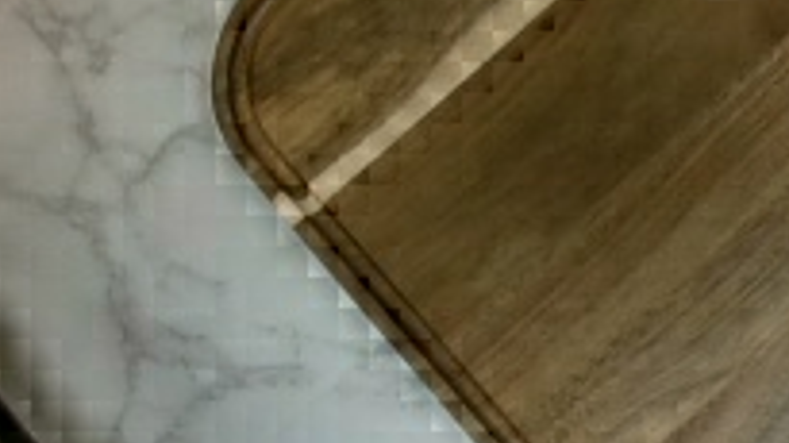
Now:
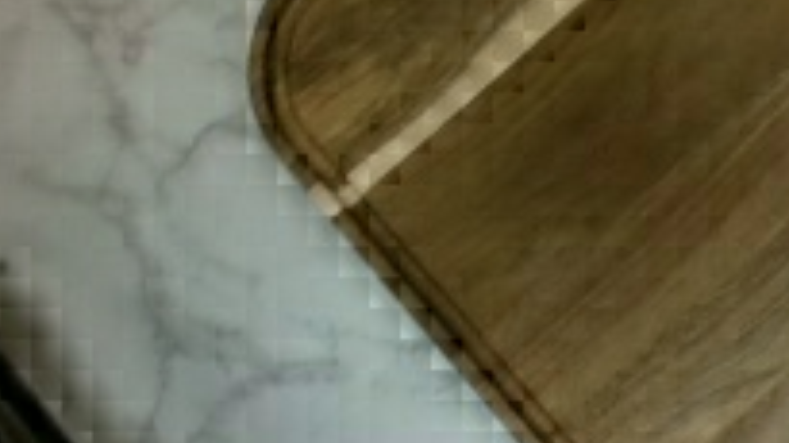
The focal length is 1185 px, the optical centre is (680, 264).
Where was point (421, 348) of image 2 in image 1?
[382, 352]
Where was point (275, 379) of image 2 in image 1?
[240, 383]
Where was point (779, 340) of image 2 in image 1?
[729, 343]
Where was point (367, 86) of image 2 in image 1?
[329, 96]
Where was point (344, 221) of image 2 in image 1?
[306, 229]
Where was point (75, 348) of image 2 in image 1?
[43, 352]
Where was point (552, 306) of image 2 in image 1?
[510, 310]
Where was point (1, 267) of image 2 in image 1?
out of view
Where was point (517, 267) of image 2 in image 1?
[476, 273]
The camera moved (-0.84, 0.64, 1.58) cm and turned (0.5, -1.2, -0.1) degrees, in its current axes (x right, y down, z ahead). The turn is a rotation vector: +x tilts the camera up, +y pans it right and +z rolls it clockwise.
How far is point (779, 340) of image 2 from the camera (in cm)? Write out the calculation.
In image 1: (729, 343)
Lens distortion: small
Without the rotation = (729, 343) rotated by (-0.5, 1.2, 0.1) degrees = (754, 354)
Shift in x = 754 − 779 = -25 px
Pixels from centre = 754 − 680 = 74 px
Depth = (focal length × move right − pixels from centre × move ahead) / shift = (1185 × (-0.84) − 74 × 1.58) / (-25) = (-995.4 − 116.92) / (-25) = -1112.32 / (-25) = 44.5 cm
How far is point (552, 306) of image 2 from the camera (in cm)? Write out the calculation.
In image 1: (510, 310)
Lens distortion: small
Without the rotation = (510, 310) rotated by (-0.5, 1.2, 0.1) degrees = (535, 320)
Shift in x = 535 − 552 = -17 px
Pixels from centre = 535 − 680 = -145 px
Depth = (focal length × move right − pixels from centre × move ahead) / shift = (1185 × (-0.84) − (-145) × 1.58) / (-17) = (-995.4 − (-229.1)) / (-17) = -766.3 / (-17) = 45.1 cm
